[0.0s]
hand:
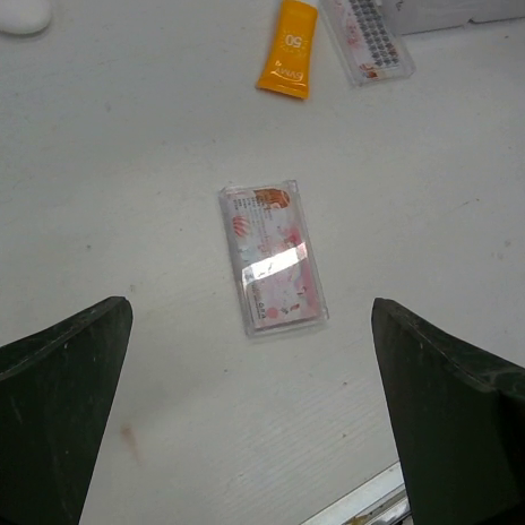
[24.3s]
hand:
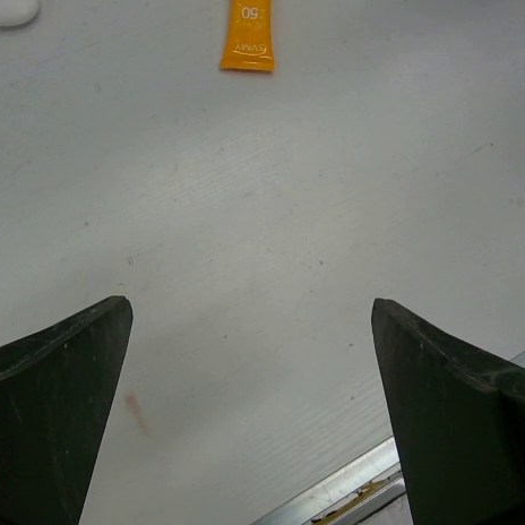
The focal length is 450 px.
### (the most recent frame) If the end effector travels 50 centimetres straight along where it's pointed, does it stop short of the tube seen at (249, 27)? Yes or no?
no

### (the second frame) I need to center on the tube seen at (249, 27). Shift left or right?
left

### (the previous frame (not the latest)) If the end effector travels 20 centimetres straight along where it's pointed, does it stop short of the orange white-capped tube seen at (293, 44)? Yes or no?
yes

